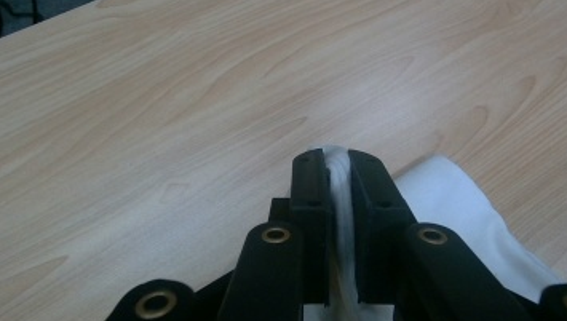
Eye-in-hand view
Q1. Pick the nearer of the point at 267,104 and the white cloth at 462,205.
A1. the white cloth at 462,205

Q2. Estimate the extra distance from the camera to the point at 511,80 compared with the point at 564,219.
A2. 4 centimetres

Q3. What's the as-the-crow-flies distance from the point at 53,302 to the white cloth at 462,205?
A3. 25 centimetres

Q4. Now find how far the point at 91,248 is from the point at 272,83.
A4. 16 centimetres

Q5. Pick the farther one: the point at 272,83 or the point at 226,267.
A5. the point at 272,83

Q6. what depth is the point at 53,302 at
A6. 21 centimetres

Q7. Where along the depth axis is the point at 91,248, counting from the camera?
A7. 22 centimetres

